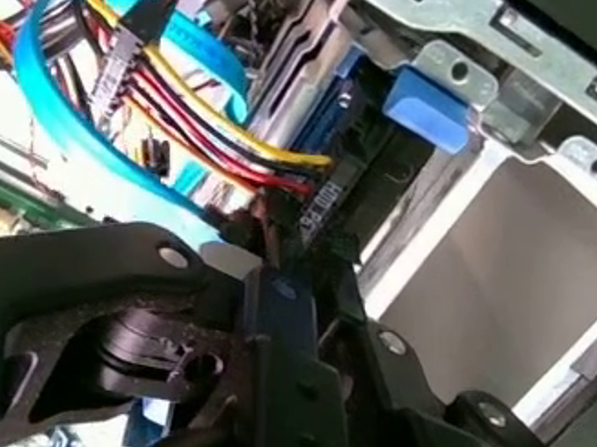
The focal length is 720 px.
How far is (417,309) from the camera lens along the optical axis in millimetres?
290

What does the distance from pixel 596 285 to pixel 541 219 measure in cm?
6.3

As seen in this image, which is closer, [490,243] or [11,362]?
[11,362]

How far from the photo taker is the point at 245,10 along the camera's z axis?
0.264 m

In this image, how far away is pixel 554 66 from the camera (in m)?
0.136

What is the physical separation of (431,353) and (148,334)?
0.172 m

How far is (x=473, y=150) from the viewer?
15.9cm

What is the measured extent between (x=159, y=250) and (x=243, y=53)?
160 mm

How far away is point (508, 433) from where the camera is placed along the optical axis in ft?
0.379

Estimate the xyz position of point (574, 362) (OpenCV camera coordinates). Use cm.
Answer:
(6.1, 3.1, 16.3)

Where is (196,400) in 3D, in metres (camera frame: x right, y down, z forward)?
(-0.016, 0.028, 0.111)

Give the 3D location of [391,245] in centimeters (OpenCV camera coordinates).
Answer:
(2.1, 0.5, 16.8)

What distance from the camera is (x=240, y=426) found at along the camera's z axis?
0.285 ft

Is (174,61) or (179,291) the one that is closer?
(179,291)

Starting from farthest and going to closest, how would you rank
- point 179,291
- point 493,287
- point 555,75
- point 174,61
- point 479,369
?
1. point 493,287
2. point 479,369
3. point 174,61
4. point 555,75
5. point 179,291

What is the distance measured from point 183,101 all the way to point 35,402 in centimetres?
7.7

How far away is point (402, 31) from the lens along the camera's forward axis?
153 millimetres

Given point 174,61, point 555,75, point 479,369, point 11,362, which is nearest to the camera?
point 11,362

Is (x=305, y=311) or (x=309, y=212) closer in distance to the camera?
(x=305, y=311)

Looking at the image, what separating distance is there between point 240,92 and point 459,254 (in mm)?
120

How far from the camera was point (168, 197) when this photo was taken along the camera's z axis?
14.3cm

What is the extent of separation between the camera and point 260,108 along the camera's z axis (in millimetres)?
209

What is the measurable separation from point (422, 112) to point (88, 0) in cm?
8.0
